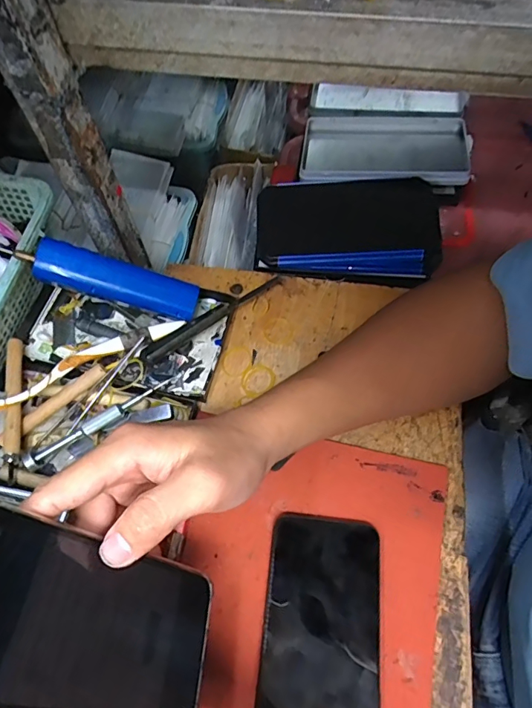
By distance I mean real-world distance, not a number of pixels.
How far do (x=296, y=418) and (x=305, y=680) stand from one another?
16.6 centimetres

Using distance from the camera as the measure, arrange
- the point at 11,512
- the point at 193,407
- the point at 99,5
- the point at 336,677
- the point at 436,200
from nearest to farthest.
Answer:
the point at 11,512, the point at 99,5, the point at 336,677, the point at 193,407, the point at 436,200

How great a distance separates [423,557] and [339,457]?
91 millimetres

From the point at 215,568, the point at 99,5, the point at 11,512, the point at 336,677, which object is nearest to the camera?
the point at 11,512

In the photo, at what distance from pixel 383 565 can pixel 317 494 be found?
6.6cm

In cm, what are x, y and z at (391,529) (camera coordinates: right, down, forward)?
(9.2, 12.9, 33.6)

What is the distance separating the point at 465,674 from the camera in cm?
29.7

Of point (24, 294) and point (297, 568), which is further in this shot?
point (24, 294)

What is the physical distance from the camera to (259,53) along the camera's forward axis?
26.2 centimetres

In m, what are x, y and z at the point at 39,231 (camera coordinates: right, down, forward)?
(-0.190, -0.102, 0.382)

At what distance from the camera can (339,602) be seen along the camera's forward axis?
0.306 meters

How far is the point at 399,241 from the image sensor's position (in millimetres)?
476

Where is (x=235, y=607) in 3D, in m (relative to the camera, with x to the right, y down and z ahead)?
(-0.021, 0.176, 0.317)

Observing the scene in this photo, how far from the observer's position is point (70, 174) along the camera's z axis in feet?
1.059

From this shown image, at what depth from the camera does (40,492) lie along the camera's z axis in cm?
22.2

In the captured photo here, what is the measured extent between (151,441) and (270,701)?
18.6 cm

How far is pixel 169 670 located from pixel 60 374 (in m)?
0.230

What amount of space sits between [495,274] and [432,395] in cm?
9.7

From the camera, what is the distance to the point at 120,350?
38.4 cm

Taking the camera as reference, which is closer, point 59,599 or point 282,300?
point 59,599

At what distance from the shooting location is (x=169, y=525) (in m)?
0.221

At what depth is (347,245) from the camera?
490 mm
